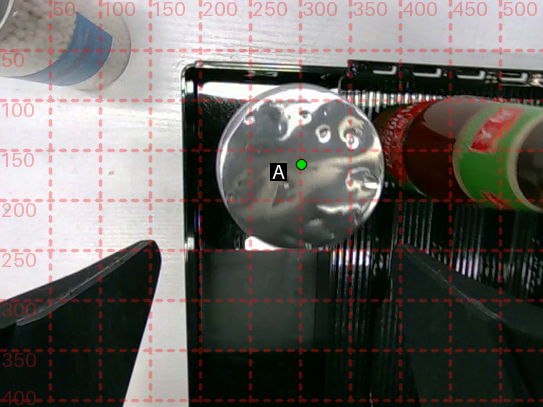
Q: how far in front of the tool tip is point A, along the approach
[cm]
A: 1.6
